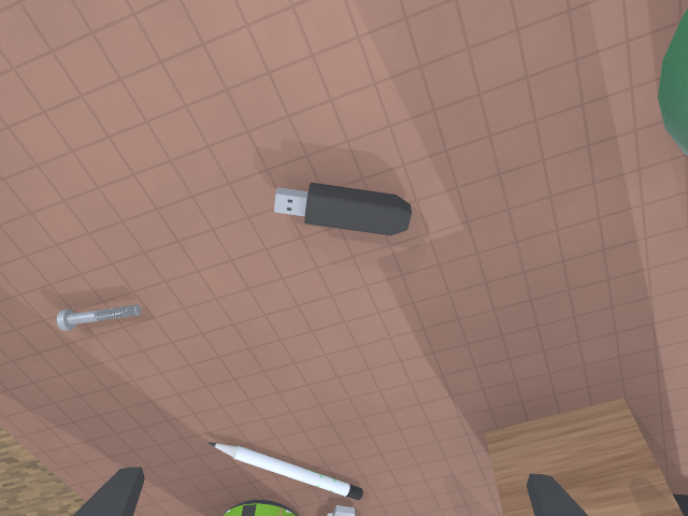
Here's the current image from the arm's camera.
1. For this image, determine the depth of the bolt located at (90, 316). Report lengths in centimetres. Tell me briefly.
Depth: 24.6 cm.
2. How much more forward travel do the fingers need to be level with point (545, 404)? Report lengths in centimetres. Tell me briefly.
Something like 11.8 cm.
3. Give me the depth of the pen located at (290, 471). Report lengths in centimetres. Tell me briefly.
Looks like 31.0 cm.
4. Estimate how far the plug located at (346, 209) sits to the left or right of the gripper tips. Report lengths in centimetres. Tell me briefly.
About 0.2 cm right.
